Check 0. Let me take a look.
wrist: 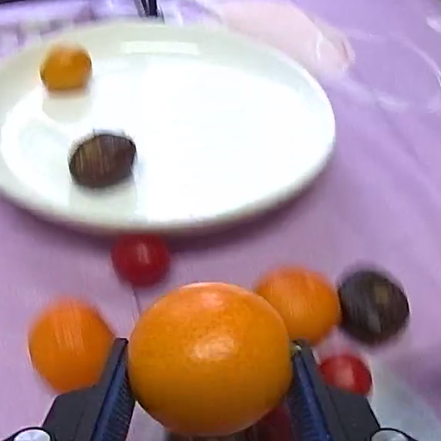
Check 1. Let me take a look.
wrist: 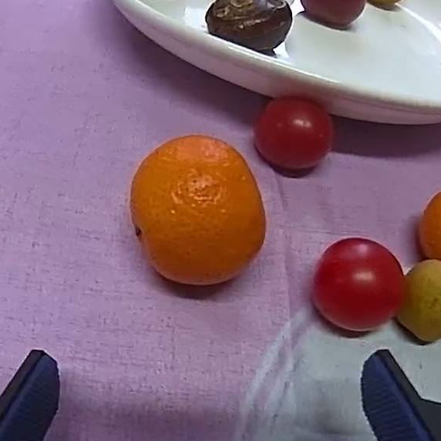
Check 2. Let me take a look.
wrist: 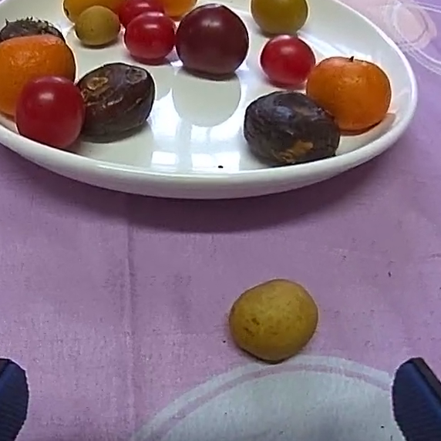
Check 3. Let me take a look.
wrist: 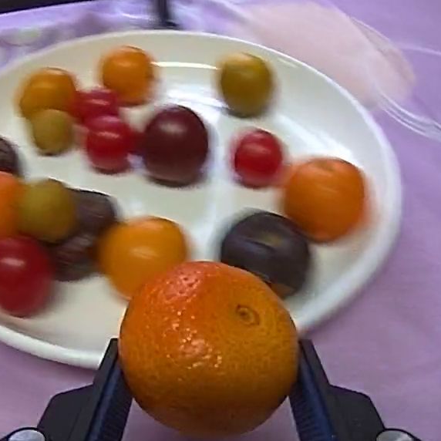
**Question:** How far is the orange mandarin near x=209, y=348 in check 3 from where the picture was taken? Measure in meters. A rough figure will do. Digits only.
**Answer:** 0.10

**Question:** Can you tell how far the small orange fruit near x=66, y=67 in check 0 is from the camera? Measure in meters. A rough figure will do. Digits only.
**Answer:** 0.34

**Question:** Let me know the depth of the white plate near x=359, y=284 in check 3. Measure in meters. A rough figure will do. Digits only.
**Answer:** 0.18

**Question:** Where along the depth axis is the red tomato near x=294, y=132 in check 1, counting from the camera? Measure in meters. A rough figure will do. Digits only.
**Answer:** 0.18

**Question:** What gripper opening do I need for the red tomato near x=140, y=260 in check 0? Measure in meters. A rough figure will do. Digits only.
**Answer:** 0.03

